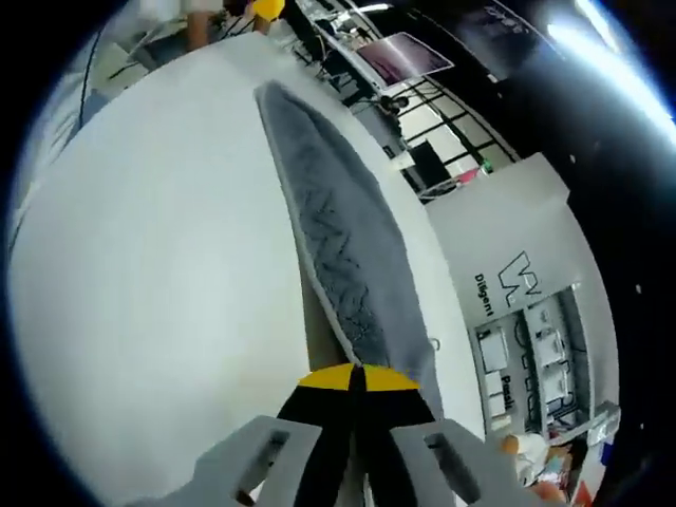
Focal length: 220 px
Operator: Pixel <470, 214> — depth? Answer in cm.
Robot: 252.3 cm
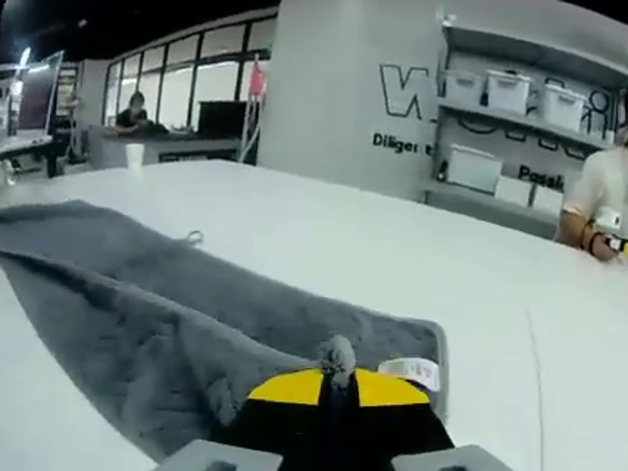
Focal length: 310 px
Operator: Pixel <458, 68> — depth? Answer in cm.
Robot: 209.4 cm
